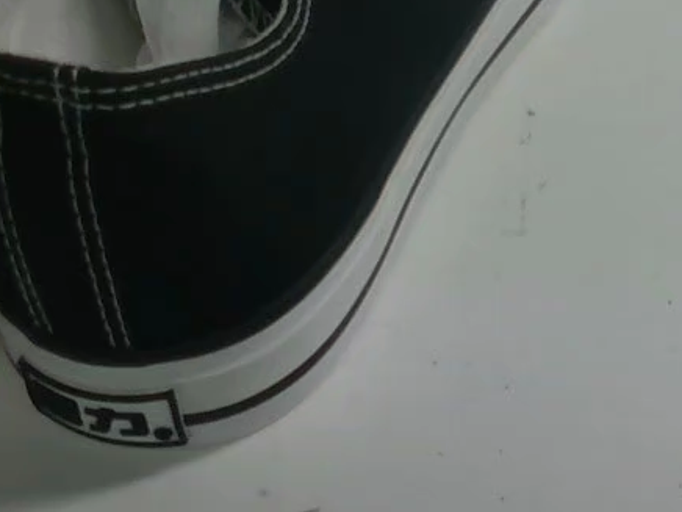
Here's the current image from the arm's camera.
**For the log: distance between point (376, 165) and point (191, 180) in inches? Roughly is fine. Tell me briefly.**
roughly 2 inches

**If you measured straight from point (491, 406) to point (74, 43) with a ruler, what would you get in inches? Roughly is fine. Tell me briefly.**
Roughly 4 inches in a straight line.

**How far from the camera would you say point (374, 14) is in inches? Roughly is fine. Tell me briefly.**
11 inches or so.

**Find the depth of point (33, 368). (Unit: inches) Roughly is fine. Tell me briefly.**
Around 10 inches.

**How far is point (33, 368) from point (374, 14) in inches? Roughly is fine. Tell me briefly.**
approx 4 inches

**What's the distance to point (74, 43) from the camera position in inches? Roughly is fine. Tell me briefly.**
Approximately 10 inches.

